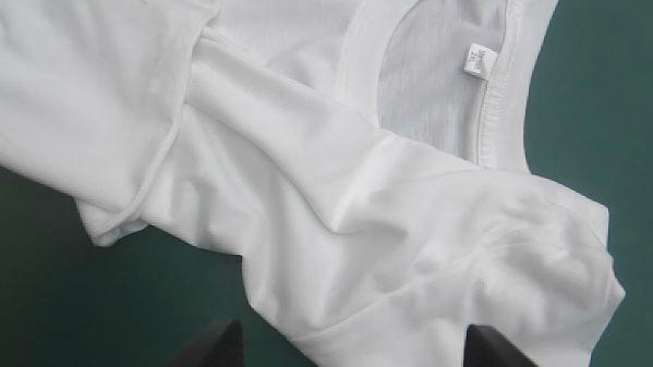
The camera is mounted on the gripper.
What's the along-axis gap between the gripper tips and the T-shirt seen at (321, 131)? Looks like 190 mm.
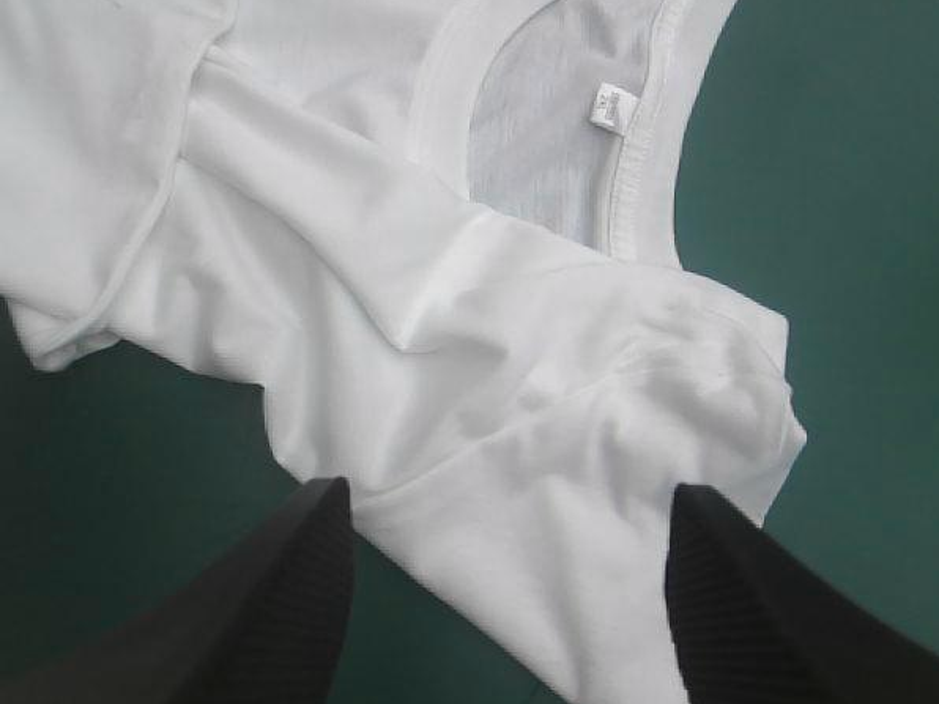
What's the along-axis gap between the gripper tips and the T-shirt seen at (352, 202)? Looks like 186 mm.
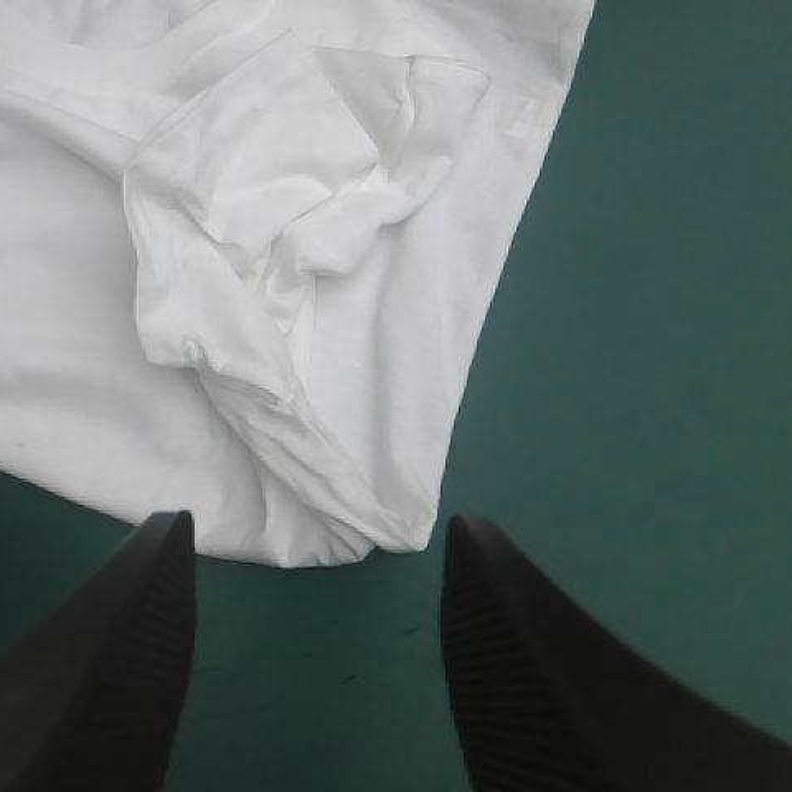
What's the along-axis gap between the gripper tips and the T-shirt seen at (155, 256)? Looks like 238 mm.
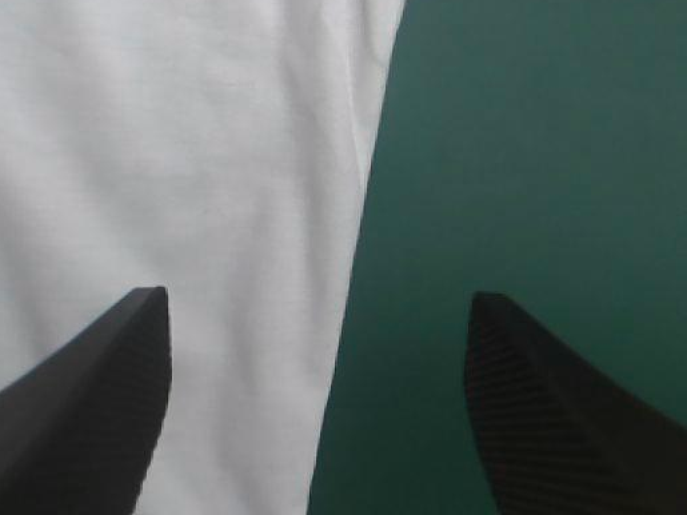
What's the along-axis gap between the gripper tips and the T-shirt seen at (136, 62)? Looks like 87 mm.
